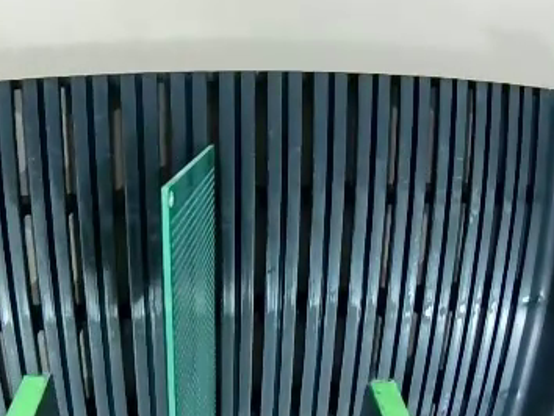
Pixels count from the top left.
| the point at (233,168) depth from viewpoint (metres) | 0.187 |
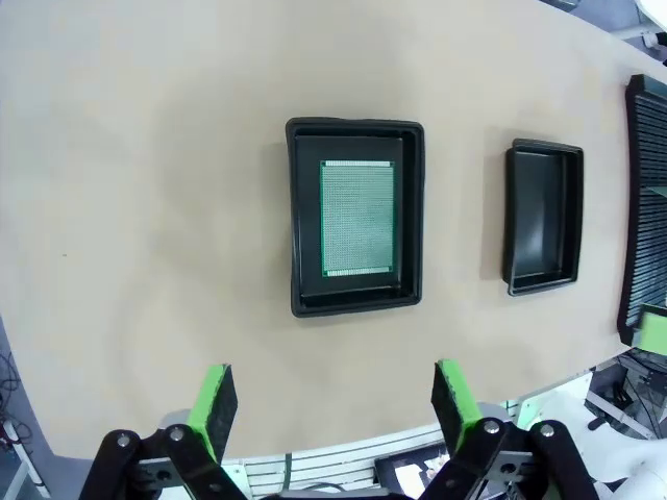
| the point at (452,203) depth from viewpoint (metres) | 0.413 |
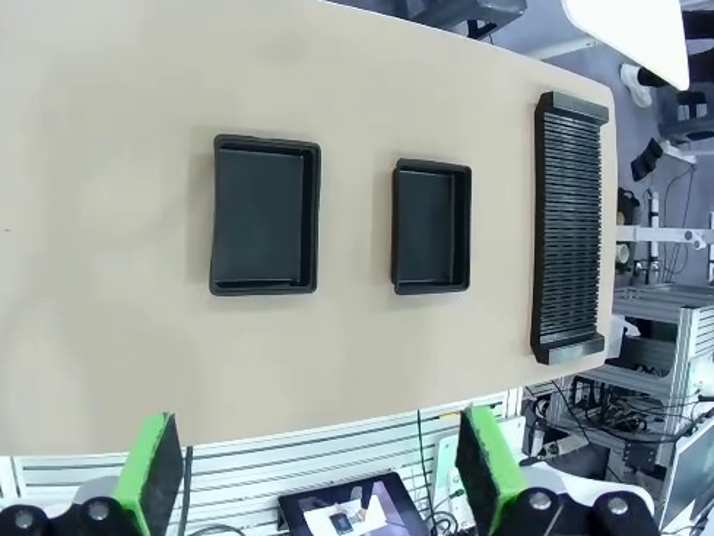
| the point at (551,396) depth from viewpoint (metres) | 2.173 |
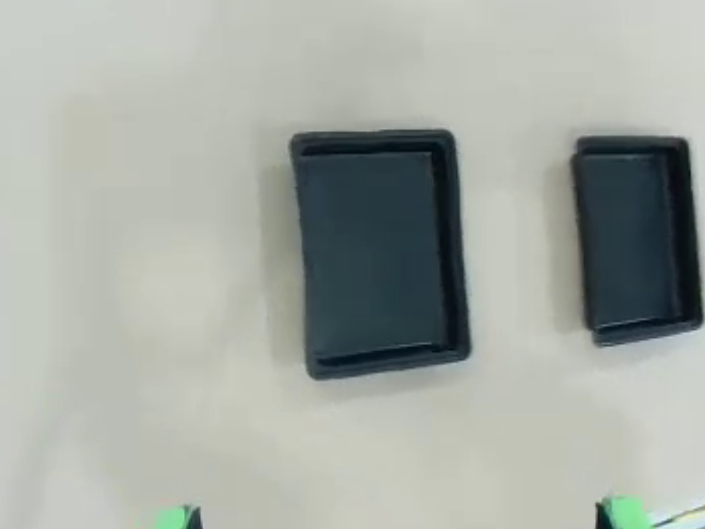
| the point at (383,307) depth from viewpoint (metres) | 0.600 |
